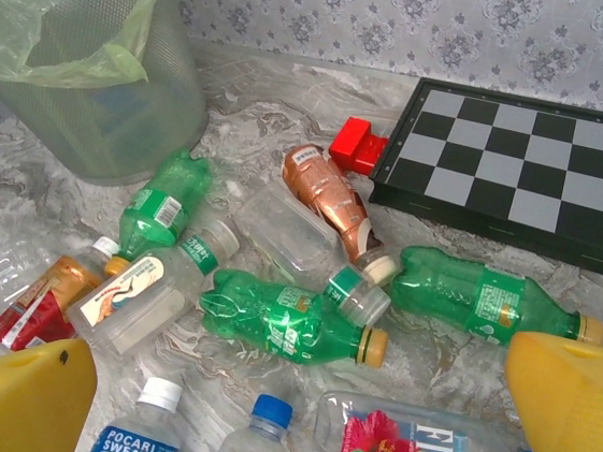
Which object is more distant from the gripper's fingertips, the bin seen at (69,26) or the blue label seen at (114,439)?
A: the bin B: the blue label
A
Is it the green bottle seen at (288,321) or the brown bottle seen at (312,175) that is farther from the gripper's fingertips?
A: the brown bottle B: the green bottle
A
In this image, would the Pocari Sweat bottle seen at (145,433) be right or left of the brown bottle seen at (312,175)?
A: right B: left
B
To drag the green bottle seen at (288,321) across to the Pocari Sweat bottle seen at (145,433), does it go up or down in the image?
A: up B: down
B
